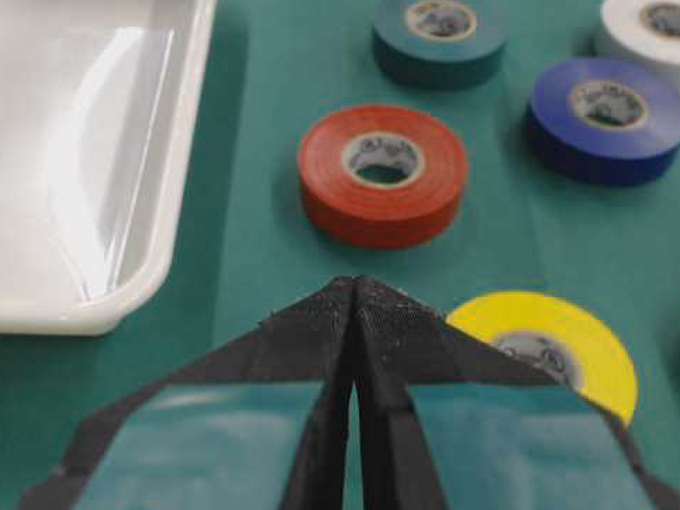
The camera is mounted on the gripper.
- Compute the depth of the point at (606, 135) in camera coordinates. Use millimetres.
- The camera is 414mm from the point at (606, 135).
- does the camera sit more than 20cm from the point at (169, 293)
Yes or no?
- Yes
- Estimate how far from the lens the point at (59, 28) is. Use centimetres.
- It's roughly 48.4cm from the lens.
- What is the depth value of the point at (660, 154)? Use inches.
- 16.0in, roughly.
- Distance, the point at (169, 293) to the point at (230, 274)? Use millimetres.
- Just about 26mm.
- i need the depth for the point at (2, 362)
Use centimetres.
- 33.2cm or so.
